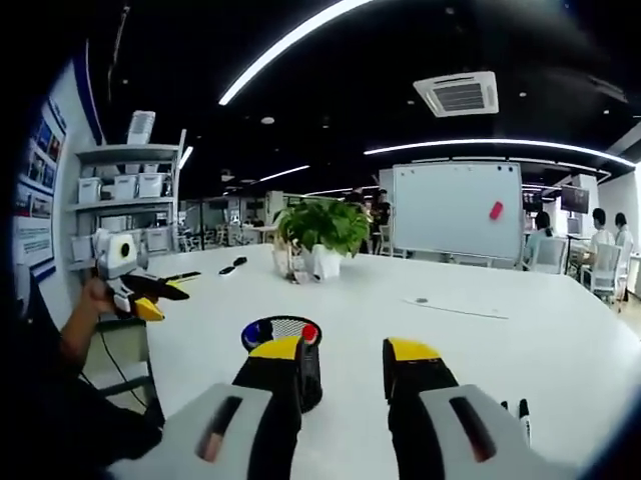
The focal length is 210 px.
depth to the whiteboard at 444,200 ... 1.220 m.
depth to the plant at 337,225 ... 0.709 m.
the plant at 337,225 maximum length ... 0.353 m.
